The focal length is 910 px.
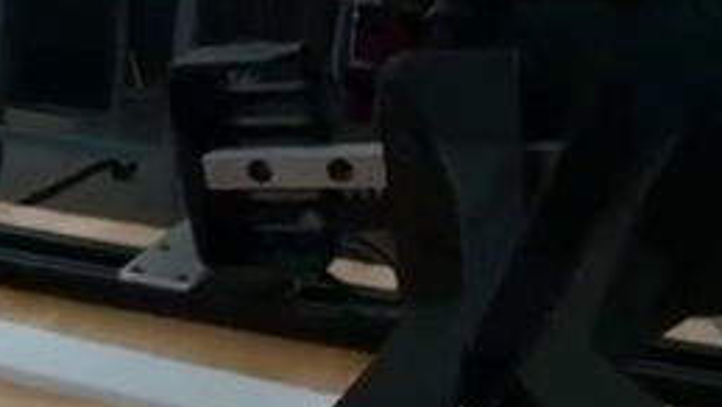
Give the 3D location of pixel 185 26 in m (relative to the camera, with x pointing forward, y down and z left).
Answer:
(2.535, -0.496, 0.492)

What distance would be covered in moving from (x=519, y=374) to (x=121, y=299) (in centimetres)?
52.8

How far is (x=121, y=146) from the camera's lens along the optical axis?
334.2 centimetres

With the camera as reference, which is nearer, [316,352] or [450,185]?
[450,185]

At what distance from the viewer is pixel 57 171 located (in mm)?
3427

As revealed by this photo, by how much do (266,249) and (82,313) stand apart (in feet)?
1.227

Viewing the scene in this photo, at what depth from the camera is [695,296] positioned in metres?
0.187

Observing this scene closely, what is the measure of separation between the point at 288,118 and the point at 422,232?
5.6cm

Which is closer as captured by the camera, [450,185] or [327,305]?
[450,185]

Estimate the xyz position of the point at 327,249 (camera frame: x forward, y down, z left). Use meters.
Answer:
(0.231, 0.012, 0.009)

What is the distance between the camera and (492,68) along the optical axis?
0.608 feet

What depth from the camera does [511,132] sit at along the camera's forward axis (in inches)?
6.93

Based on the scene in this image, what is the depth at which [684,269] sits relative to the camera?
18.4cm

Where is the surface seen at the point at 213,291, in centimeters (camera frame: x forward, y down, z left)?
(58.6, 5.7, 9.5)

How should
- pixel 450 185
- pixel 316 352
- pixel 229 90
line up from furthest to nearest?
pixel 316 352
pixel 229 90
pixel 450 185

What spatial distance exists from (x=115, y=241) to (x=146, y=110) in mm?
2928

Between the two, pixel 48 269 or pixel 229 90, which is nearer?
pixel 229 90

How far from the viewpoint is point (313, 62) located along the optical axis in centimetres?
23.2

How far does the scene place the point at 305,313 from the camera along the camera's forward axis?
1.903ft

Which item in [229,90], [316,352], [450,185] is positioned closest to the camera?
[450,185]

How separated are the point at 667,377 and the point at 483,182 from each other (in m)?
0.438

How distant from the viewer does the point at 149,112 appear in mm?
3493
